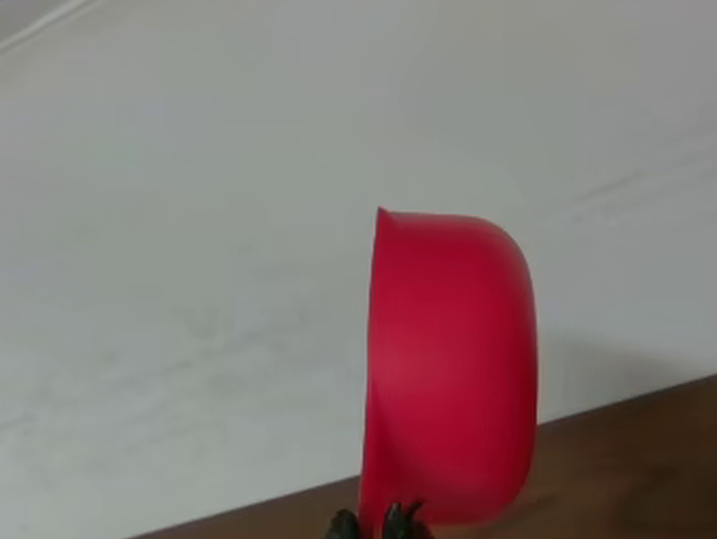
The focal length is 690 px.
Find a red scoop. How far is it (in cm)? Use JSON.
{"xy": [455, 321], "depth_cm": 10.0}
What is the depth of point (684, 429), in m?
0.43
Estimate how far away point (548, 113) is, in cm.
37.0
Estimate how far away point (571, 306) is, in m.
0.44
